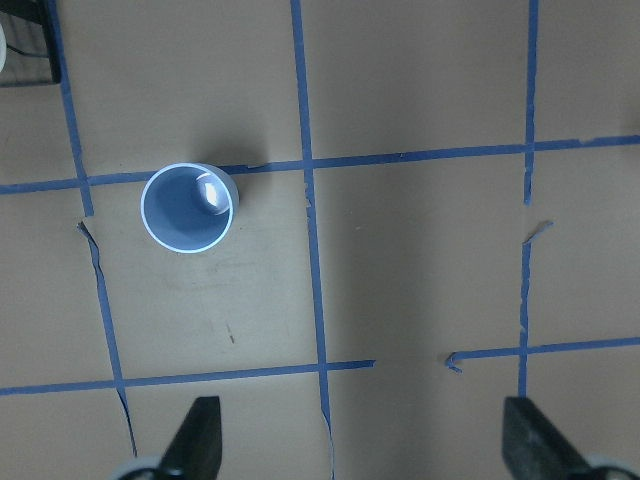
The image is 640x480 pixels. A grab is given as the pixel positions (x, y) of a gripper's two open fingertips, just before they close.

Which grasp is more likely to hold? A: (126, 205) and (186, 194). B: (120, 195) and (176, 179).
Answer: A

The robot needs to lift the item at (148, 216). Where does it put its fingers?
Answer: [[157, 166], [196, 253]]

